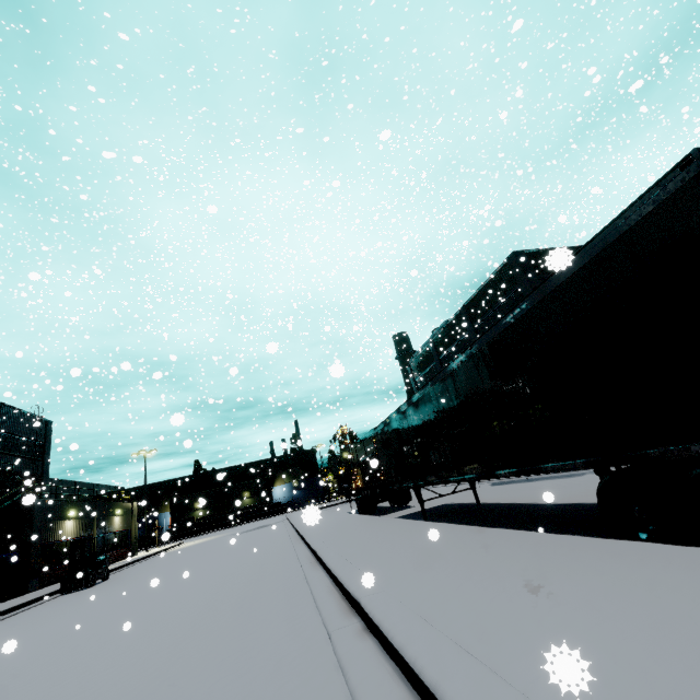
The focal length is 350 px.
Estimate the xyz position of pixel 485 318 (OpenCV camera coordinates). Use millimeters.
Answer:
(12302, -2839, 31875)

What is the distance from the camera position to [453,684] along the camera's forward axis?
2.06 metres

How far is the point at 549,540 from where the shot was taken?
15.1 ft

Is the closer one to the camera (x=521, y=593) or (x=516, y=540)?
(x=521, y=593)

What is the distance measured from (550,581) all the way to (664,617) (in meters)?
1.11

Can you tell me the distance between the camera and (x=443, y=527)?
7.51 meters

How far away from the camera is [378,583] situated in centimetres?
460

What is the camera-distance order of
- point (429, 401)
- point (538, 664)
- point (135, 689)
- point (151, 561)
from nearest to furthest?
point (538, 664), point (135, 689), point (429, 401), point (151, 561)

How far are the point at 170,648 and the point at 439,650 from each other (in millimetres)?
4648

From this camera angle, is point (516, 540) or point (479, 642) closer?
point (479, 642)

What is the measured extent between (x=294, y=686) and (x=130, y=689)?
7.52ft

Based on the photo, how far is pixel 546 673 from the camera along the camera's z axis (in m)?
2.00

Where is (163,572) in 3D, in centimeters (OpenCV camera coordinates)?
(-813, 970, 1526)

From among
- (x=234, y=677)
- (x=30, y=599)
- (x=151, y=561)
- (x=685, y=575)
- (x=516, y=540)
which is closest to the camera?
(x=685, y=575)

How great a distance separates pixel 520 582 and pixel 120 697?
440cm

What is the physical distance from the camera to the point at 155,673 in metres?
4.21

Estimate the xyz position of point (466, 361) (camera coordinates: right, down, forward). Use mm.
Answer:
(2717, 268, 8164)

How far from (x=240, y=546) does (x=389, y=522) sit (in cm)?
1189

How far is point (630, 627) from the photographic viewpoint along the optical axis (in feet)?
7.33

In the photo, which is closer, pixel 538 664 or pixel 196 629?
pixel 538 664

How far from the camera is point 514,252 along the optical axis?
1064 inches

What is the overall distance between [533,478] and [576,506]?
22.7 ft

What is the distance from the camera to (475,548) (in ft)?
16.9
